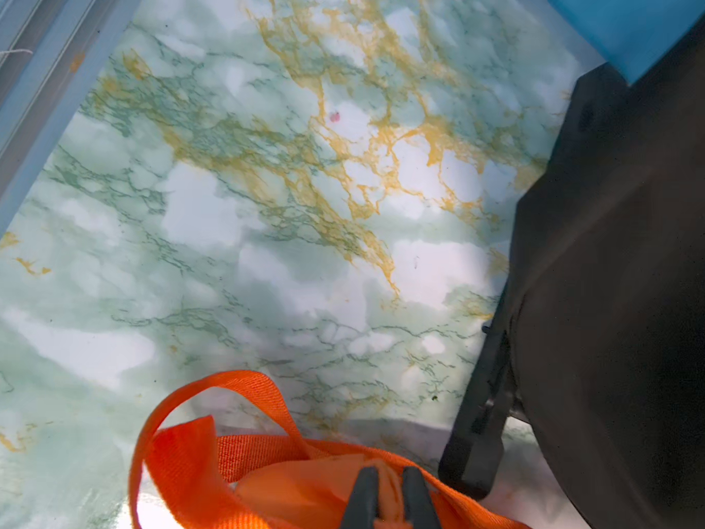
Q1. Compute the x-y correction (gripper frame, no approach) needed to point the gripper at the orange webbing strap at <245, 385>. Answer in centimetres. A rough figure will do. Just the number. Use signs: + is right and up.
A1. (-8, -4)

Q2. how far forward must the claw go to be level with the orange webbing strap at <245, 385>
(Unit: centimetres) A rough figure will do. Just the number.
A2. 9

